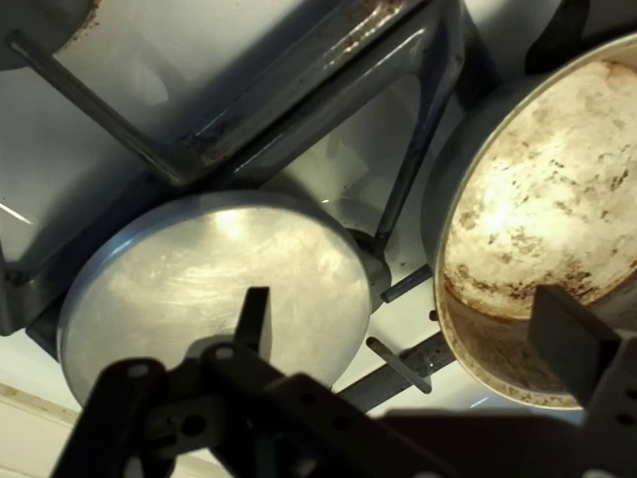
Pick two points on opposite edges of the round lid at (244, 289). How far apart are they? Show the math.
Real size ≈ 14.0 cm
Edges: (64, 303), (367, 281)
Apparent size = √((367 − 64)² + (303 − 281)²) = 304 px
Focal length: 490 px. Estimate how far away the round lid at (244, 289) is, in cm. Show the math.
Distance = focal length × real size / apparent size = 490 × 14.0 / 304 = 22.6 cm
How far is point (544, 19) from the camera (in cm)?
21.4
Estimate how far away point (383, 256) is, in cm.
27.0
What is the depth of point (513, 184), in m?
0.25
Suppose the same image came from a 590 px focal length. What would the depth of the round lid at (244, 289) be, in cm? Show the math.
Distance = focal length × real size / apparent size = 590 × 14.0 / 304 = 27.2 cm
